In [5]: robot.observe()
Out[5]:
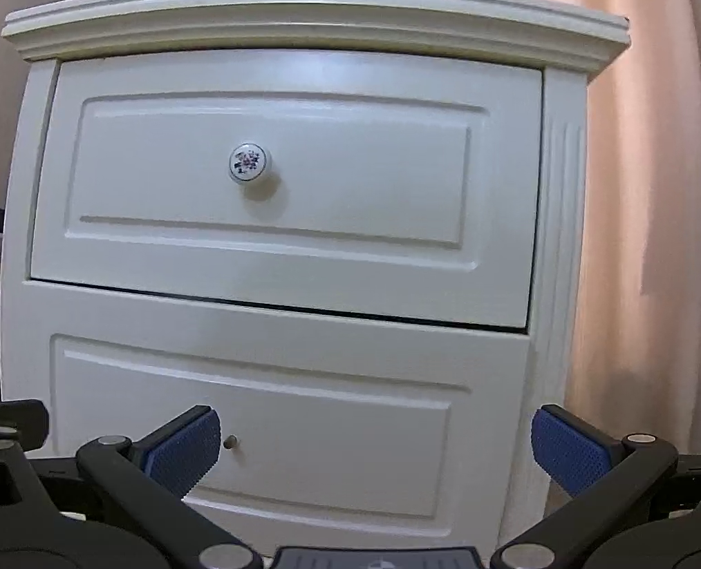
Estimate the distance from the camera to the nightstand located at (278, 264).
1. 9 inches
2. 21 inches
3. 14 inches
3
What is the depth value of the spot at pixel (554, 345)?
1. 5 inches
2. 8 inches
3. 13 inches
3
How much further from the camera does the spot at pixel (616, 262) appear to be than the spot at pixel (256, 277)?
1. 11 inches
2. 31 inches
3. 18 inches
3
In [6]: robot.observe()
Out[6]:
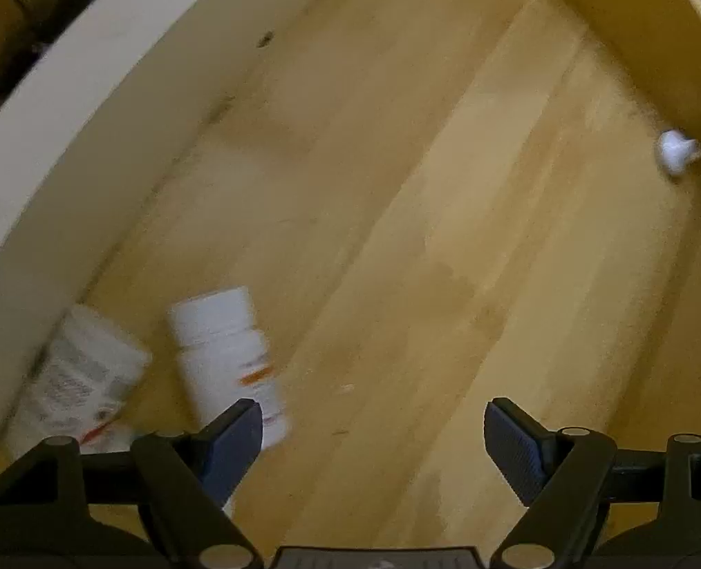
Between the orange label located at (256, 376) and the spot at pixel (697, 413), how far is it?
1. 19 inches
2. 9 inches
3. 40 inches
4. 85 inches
2
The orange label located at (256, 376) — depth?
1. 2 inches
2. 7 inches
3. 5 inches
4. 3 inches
2
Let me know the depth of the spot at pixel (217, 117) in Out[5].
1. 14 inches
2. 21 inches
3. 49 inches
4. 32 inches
1
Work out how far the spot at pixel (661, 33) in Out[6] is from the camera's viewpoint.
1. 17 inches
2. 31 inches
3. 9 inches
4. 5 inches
3
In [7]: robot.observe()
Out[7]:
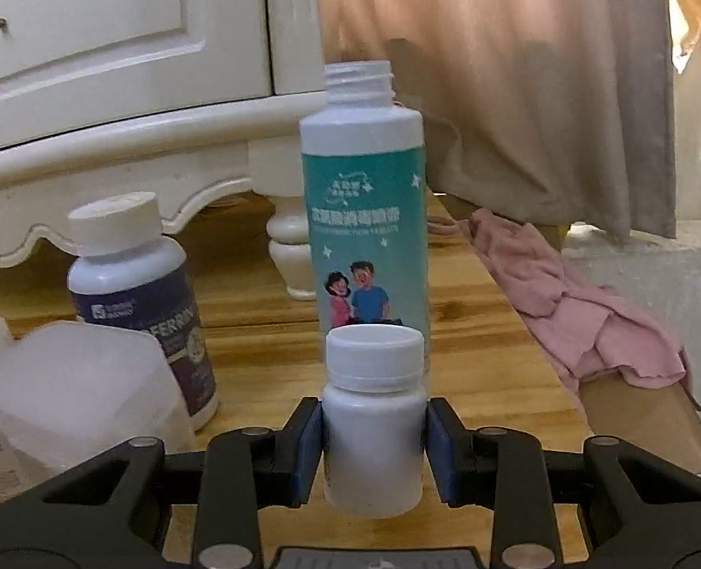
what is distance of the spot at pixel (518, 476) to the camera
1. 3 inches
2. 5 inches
1
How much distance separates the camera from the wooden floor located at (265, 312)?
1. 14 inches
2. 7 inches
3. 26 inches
1
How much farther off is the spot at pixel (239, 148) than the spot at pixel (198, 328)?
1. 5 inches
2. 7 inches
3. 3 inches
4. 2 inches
3
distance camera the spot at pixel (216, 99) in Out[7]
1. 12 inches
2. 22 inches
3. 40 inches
1
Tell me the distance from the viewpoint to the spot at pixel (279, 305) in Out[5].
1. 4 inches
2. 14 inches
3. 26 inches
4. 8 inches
2
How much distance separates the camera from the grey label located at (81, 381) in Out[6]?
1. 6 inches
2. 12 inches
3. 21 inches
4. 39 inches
1
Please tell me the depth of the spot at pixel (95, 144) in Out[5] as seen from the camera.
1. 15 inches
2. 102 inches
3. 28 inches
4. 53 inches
1
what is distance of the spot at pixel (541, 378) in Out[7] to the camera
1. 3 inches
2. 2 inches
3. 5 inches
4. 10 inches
4
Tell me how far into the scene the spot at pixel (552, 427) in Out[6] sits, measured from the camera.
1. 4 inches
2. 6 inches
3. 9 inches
3
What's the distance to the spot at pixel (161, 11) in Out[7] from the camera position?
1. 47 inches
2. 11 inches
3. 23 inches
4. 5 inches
2
